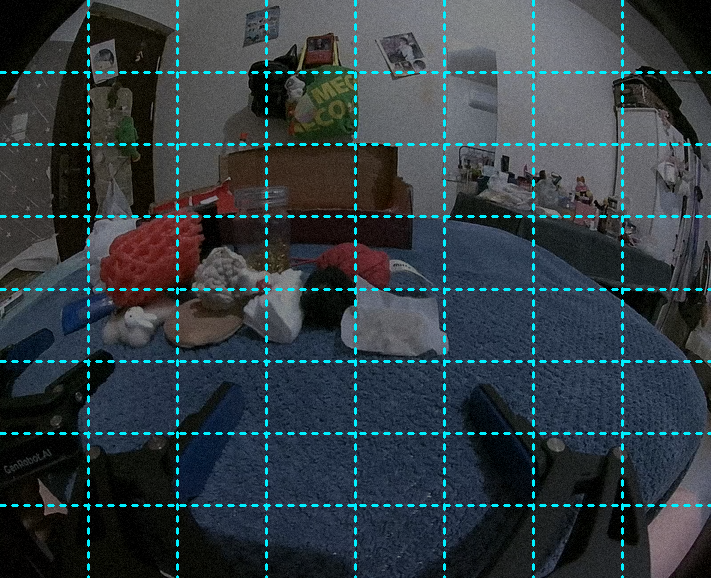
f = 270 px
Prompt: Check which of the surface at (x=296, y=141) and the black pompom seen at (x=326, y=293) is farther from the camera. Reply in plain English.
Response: The surface at (x=296, y=141), I'd say.

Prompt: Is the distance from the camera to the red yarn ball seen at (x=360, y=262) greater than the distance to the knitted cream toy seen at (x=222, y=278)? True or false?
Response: true

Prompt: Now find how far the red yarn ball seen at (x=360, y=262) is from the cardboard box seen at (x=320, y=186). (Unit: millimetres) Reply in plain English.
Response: Close to 391 mm.

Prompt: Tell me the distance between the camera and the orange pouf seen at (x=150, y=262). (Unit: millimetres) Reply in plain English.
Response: 125 mm, roughly.

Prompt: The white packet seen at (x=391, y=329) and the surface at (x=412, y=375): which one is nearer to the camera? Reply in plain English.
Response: The surface at (x=412, y=375), it seems.

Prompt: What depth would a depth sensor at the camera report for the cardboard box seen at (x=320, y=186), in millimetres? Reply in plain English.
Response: Estimated at 504 mm.

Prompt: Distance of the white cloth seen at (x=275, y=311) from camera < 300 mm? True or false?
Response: true

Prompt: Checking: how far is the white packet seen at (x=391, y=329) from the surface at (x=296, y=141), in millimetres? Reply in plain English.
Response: About 1381 mm, straight-line.

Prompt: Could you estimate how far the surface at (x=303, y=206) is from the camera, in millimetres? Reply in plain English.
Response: Its depth is about 524 mm.

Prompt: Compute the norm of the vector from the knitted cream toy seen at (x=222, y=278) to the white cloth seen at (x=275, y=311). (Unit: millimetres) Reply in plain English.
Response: I'd say 35 mm.

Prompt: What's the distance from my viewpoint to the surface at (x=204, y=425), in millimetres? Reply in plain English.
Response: Roughly 71 mm from the viewpoint.

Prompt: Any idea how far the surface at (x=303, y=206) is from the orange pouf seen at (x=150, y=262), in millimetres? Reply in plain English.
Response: Best guess: 439 mm.

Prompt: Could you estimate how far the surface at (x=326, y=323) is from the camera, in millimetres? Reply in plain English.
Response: Depth: 156 mm.

